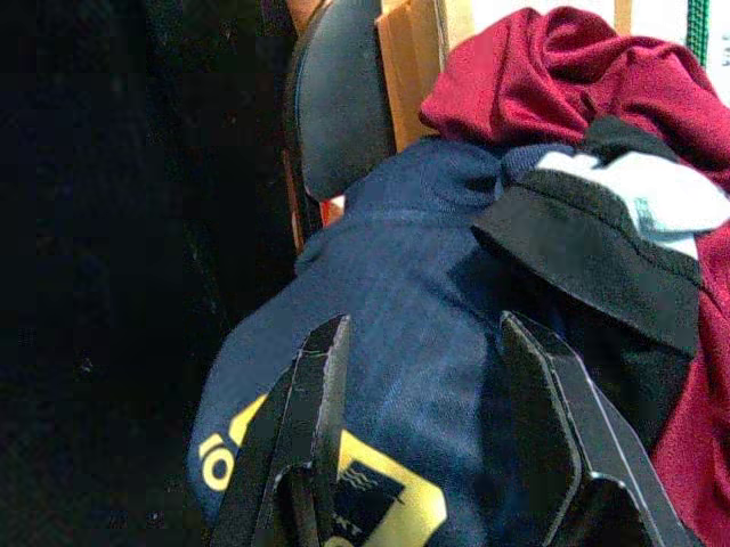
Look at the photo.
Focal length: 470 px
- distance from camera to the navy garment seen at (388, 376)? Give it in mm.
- 134 mm
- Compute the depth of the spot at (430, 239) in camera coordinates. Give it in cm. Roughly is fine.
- 17 cm
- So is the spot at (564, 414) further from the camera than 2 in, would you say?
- yes
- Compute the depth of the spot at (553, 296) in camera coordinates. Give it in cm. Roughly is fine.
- 13 cm
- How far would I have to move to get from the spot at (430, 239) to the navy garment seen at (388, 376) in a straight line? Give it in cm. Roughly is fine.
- 6 cm
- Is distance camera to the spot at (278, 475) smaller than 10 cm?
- yes
